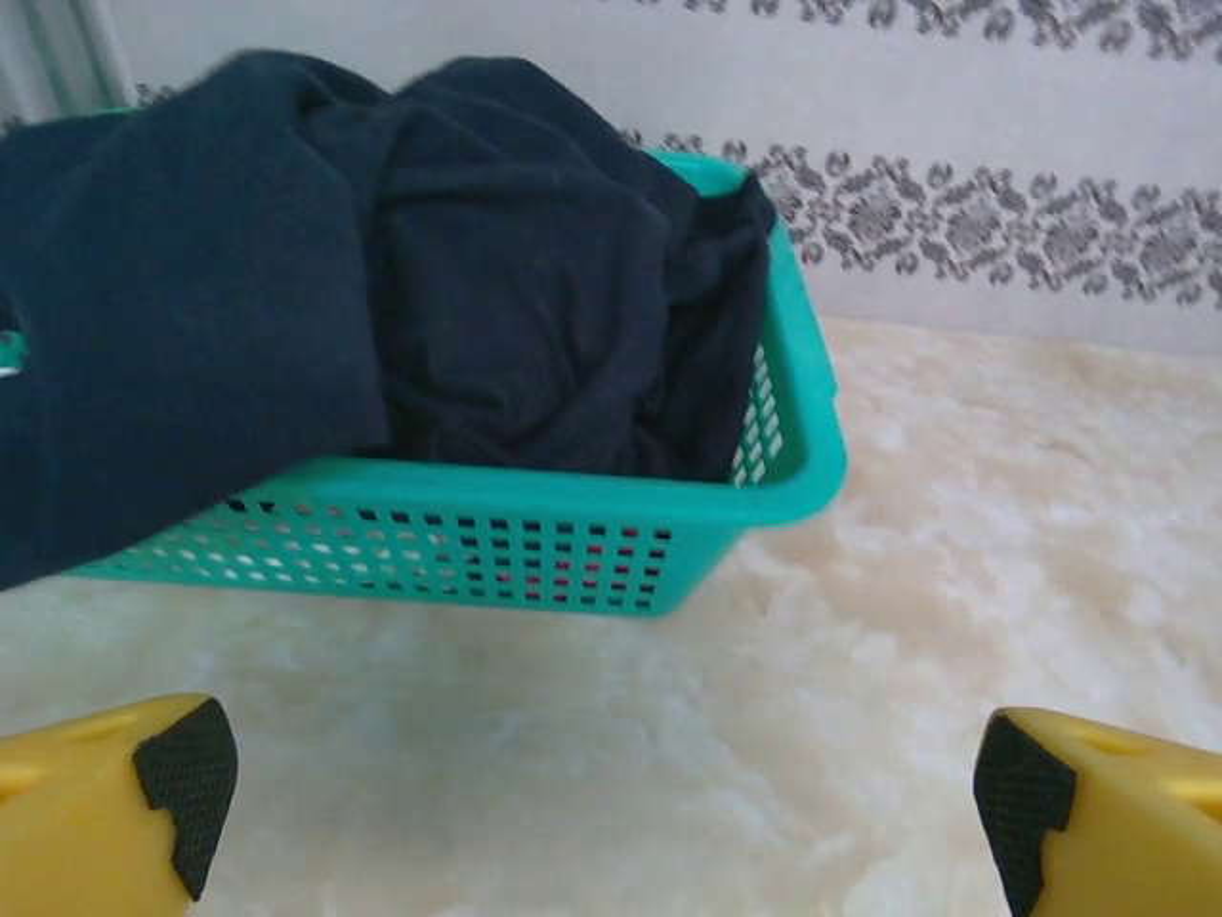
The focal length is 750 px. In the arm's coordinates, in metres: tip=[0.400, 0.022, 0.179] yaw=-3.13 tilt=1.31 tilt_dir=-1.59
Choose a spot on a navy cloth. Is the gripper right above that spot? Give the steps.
Navy cloth: at (294, 262)
Going straight down, the gripper lands: below the image
Error right in the image ≈ -0.075 m
Error up in the image ≈ 0.118 m
Image right, in the arm's axes = (cos(yaw), sin(yaw)) = (cos(-3.13), sin(-3.13)) = (-1.000, -0.012)
Image up, in the arm's axes = (-sin(yaw), cos(yaw)) = (0.012, -1.000)
Move = error right * image right + error up * image up = -0.075 * (-1.000, -0.012) + 0.118 * (0.012, -1.000) = (0.076, -0.117) m
New position = tip + move = (0.400, 0.022) + (0.076, -0.117) = (0.476, -0.095) m
Length of the move = sqrt(0.076^2 + (-0.117)^2) = 0.140 m
Lined up (within 0.02 m)? 0.140 >= 0.02, so no
